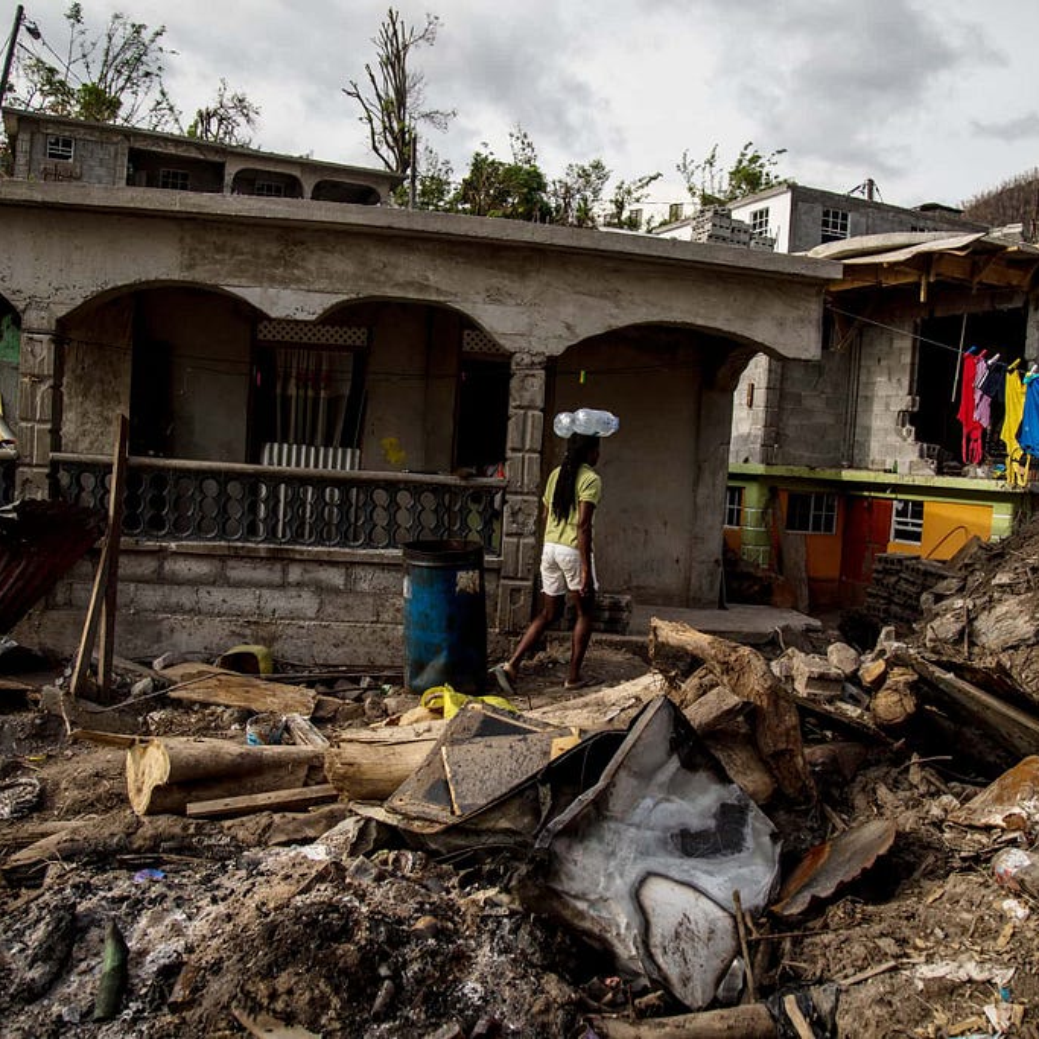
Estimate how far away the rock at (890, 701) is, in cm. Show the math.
Edges: (893, 678), (893, 729)
True size: about 30.4 cm
Apparent size = 729 - 678 = 51 px
Focal length: about 890 px
Distance from the camera = focal length * true size / apparent size = 890 * 30.4 / 51 = 530.5 cm
